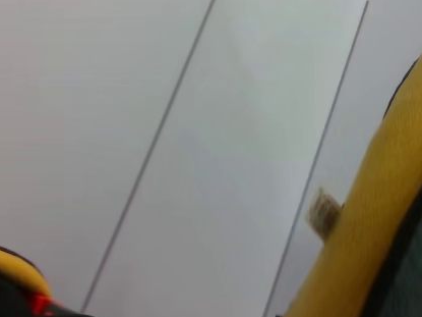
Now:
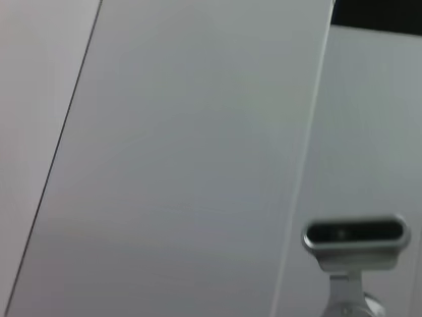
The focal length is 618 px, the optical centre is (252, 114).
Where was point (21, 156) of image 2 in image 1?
[284, 170]
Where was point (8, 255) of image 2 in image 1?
[268, 266]
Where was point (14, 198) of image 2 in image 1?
[276, 210]
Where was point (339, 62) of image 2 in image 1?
out of view
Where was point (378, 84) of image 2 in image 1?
out of view
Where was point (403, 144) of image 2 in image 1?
out of view
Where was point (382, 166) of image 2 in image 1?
out of view
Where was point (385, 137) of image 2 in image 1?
out of view
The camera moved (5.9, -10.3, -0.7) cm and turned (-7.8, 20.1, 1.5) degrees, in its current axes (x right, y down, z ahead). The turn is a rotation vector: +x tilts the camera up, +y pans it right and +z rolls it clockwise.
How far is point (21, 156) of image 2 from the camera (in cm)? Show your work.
Match in image 1: (284, 170)
Lens distortion: small
With the camera's turn undone = (284, 170) rotated by (7.8, -20.1, -1.5) degrees = (62, 87)
Disparity in y = 87 - 156 = -69 px
Pixels from centre = 87 - 114 = -27 px
Depth = (focal length * move down - pixels from centre * move ahead) / disparity = (618 * (-10.3) - (-27) * (-0.7)) / (-69) = (-6365.4 - 18.9) / (-69) = -6384.3 / (-69) = 92.5 cm
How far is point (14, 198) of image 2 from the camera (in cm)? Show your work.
Match in image 1: (276, 210)
Lens distortion: small
With the camera's turn undone = (276, 210) rotated by (7.8, -20.1, -1.5) degrees = (55, 129)
Disparity in y = 129 - 198 = -69 px
Pixels from centre = 129 - 114 = 15 px
Depth = (focal length * move down - pixels from centre * move ahead) / disparity = (618 * (-10.3) - 15 * (-0.7)) / (-69) = (-6365.4 - (-10.5)) / (-69) = -6354.9 / (-69) = 92.1 cm
